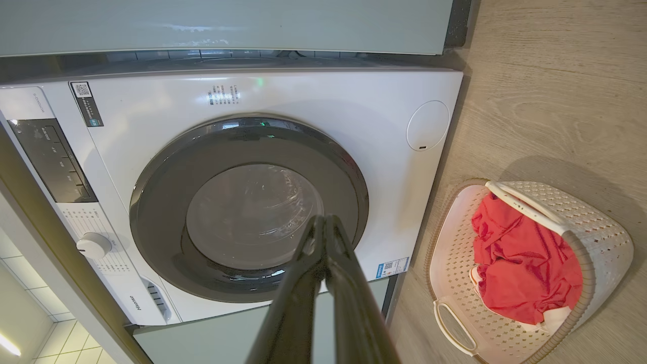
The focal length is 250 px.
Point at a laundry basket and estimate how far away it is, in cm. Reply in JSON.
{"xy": [450, 256], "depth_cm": 50.8}
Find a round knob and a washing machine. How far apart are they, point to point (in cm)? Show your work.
Round knob: pixel (93, 245), depth: about 46.1 cm
Washing machine: pixel (189, 154), depth: about 40.6 cm
Difference across the image: about 27.6 cm
Depth difference = 46.1 - 40.6 = 5.5 cm
Straight-line distance = sqrt(difference across the image^2 + depth difference^2) = sqrt(27.6^2 + 5.5^2) = 28.1 cm
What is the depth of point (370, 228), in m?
0.660
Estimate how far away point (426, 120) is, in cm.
54.6
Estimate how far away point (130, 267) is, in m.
0.522
